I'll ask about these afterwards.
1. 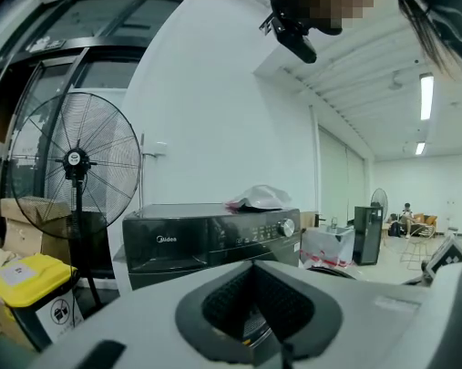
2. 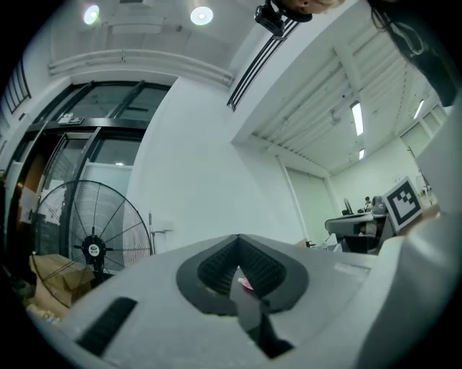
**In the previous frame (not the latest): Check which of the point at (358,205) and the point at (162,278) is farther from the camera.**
Comparing how far the point at (358,205) and the point at (162,278) are from the camera, the farther is the point at (358,205).

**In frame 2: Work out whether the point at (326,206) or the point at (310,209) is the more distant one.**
Between the point at (326,206) and the point at (310,209), the more distant from the lens is the point at (326,206).

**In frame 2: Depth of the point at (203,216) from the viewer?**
The range from the camera to the point at (203,216) is 97 centimeters.

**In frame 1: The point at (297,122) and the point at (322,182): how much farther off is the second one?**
The additional distance from the camera to the point at (322,182), beyond the point at (297,122), is 43 centimeters.

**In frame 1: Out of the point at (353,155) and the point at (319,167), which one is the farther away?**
Looking at the point at (353,155) and the point at (319,167), the one further back is the point at (353,155).

